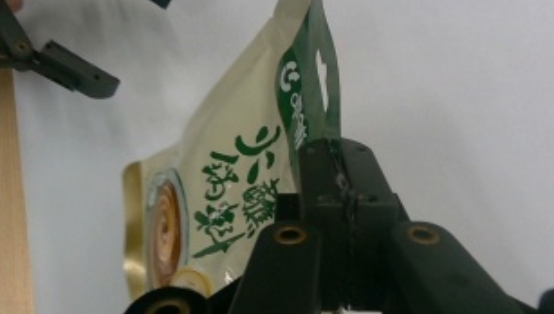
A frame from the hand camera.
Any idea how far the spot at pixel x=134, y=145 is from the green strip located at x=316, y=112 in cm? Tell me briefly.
About 16.0 centimeters.
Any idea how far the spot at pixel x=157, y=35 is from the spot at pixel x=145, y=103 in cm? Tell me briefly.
About 6.1 centimeters.
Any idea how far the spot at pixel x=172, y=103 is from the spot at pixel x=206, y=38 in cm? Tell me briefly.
About 5.9 centimeters.
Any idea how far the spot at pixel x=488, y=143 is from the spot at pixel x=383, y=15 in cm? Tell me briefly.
About 12.1 centimeters.
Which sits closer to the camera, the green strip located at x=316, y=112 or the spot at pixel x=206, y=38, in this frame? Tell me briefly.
That would be the green strip located at x=316, y=112.
